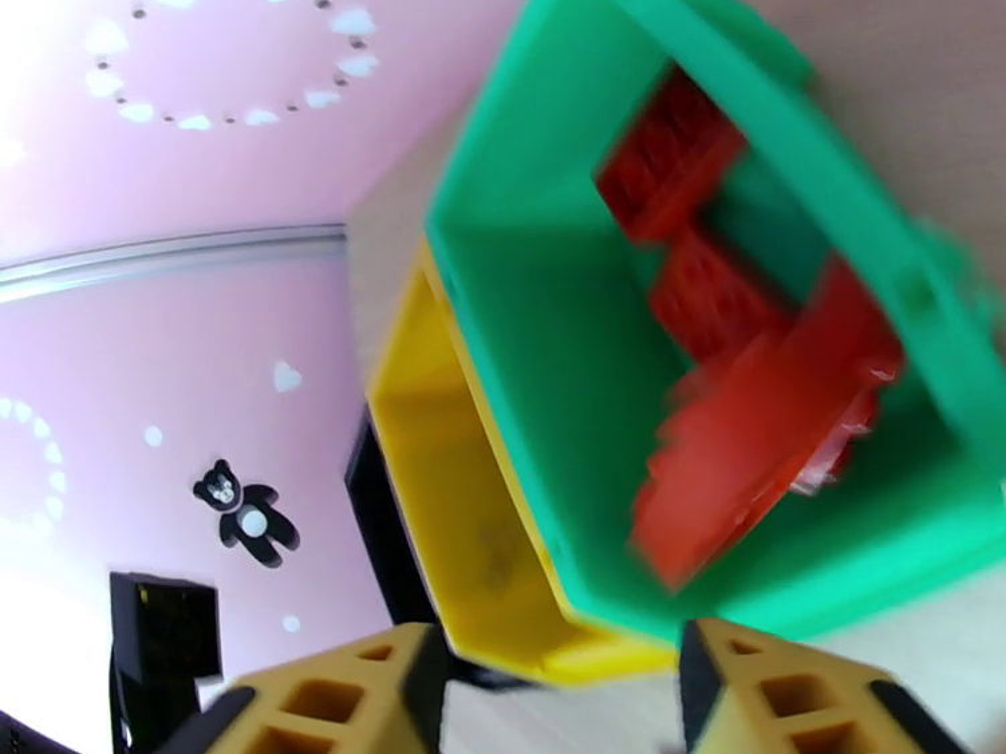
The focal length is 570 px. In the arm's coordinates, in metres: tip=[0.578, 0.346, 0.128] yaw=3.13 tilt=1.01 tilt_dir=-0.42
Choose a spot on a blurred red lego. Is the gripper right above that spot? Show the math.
Blurred red lego: at (764, 443)
Spot straight below the gripper: (824, 521)
Gap right in the image ≈ 0.004 m
Gap up in the image ≈ 0.030 m
Image right, in the arm's axes = (cos(yaw), sin(yaw)) = (cos(3.13), sin(3.13)) = (-1.000, 0.012)
Image up, in the arm's axes = (-sin(yaw), cos(yaw)) = (-0.012, -1.000)
Move = gap right × image right + gap up × image up = 0.004 × (-1.000, 0.012) + 0.030 × (-0.012, -1.000) = (-0.004, -0.030) m
Goal = tip + move = (0.578, 0.346) + (-0.004, -0.030) = (0.574, 0.316) m
Distance to move = √((-0.004)² + (-0.030)²) = 0.030 m
Lined up (within 0.02 m)? 0.030 ≥ 0.02, so no
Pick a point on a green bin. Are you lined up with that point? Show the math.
Green bin: at (536, 351)
Spot straight below the gripper: (824, 521)
Gap right in the image ≈ -0.079 m
Gap up in the image ≈ 0.042 m
Image right, in the arm's axes = (cos(yaw), sin(yaw)) = (cos(3.13), sin(3.13)) = (-1.000, 0.012)
Image up, in the arm's axes = (-sin(yaw), cos(yaw)) = (-0.012, -1.000)
Move = gap right × image right + gap up × image up = -0.079 × (-1.000, 0.012) + 0.042 × (-0.012, -1.000) = (0.078, -0.043) m
Goal = tip + move = (0.578, 0.346) + (0.078, -0.043) = (0.656, 0.303) m
Distance to move = √(0.078² + (-0.043)²) = 0.089 m
Lined up (within 0.02 m)? 0.089 ≥ 0.02, so no
